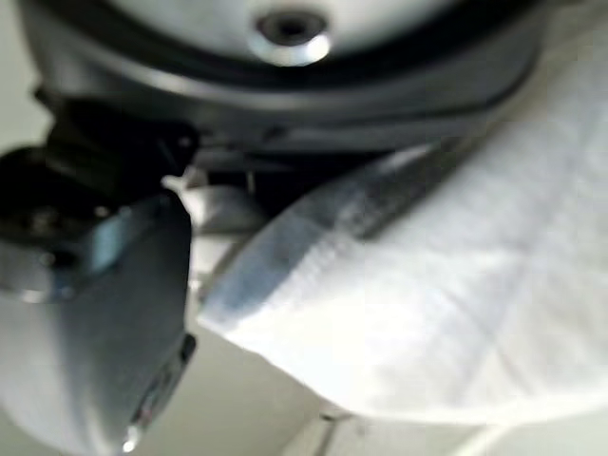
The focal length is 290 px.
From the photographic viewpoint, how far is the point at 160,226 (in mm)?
59

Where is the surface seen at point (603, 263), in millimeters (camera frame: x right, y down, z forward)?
(64, 6, 61)

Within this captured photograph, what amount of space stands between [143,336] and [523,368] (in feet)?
0.284

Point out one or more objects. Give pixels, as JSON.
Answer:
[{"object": "cloth", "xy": [427, 304]}]

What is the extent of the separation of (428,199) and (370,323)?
0.036 m

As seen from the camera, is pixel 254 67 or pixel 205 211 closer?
pixel 254 67

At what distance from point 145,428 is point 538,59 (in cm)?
13.3

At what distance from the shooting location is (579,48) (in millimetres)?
61

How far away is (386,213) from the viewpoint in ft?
0.250

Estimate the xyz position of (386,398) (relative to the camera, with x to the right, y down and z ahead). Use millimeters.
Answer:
(22, 42, 75)

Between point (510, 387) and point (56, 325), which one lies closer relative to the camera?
point (56, 325)

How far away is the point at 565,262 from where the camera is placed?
6.3 centimetres

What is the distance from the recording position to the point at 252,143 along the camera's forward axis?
6.8cm

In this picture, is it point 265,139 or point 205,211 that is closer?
point 265,139

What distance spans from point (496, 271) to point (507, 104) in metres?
0.037

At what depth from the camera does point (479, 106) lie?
61mm

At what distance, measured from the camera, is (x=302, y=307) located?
8.3 centimetres

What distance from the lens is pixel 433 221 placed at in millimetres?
71
